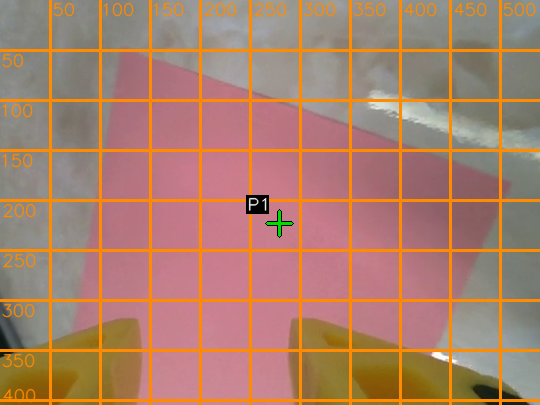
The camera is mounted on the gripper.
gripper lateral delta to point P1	2.3 centimetres right.
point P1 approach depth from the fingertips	6.3 centimetres.
